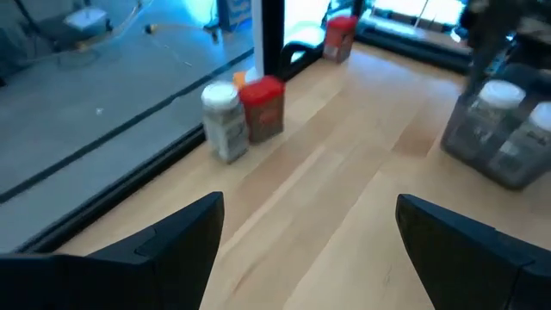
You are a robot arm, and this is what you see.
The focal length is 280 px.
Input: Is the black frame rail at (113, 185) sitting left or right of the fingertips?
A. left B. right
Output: A
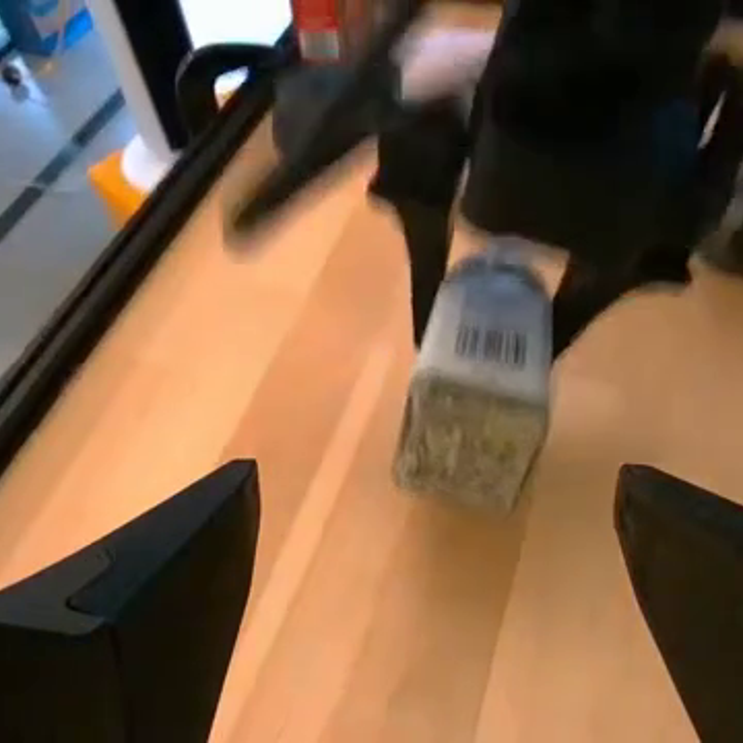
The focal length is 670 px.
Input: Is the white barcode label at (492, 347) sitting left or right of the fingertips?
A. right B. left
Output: A
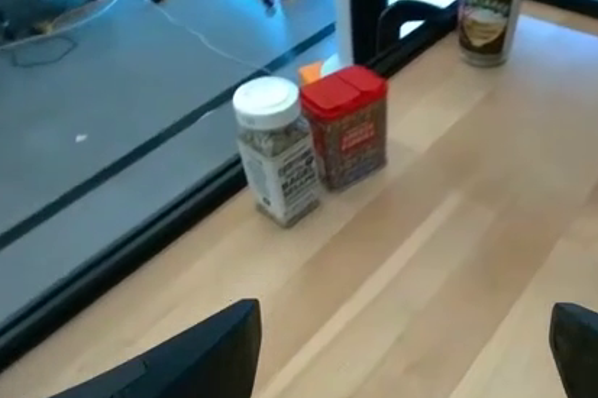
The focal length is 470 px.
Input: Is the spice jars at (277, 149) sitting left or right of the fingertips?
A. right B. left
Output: B
